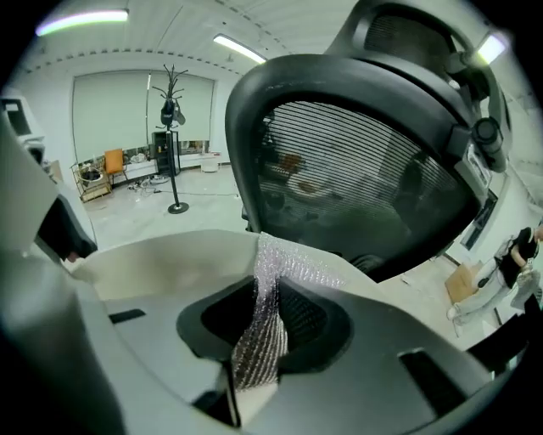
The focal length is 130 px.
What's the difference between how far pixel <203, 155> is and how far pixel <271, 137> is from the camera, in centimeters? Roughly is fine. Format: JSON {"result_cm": 295}
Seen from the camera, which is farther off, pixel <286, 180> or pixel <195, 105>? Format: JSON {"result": "pixel <195, 105>"}
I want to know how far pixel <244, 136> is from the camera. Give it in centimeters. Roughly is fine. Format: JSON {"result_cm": 11}
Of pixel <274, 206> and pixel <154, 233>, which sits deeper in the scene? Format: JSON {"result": "pixel <154, 233>"}
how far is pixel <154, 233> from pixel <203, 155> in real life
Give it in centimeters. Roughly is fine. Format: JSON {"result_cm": 265}
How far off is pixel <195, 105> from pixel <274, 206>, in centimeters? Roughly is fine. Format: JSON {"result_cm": 406}
